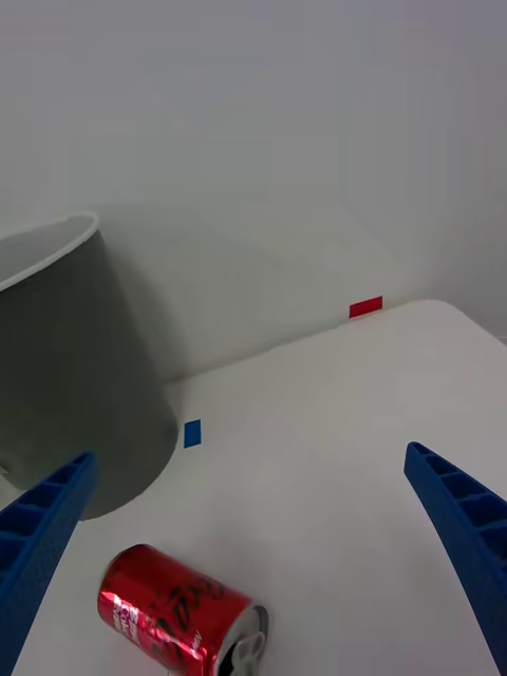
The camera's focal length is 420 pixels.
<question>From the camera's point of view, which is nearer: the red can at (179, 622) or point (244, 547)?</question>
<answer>The nearer one is the red can at (179, 622).</answer>
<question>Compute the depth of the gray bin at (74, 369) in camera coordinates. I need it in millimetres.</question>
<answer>Depth: 311 millimetres.</answer>
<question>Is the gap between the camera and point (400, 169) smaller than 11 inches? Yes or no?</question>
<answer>no</answer>
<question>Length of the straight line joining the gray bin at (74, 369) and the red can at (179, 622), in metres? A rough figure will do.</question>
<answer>Around 0.18 metres.</answer>
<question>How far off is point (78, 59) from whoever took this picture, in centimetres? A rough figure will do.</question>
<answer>It's 34 centimetres away.</answer>
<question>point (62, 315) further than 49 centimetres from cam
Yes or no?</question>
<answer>no</answer>
